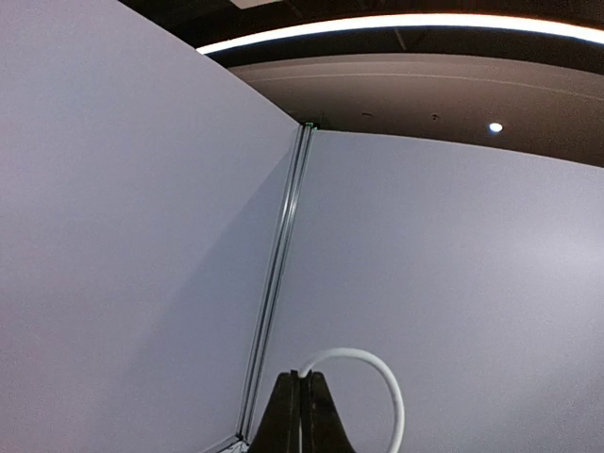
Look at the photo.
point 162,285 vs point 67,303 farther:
Point 162,285
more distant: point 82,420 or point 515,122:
Point 515,122
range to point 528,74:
67.3 in
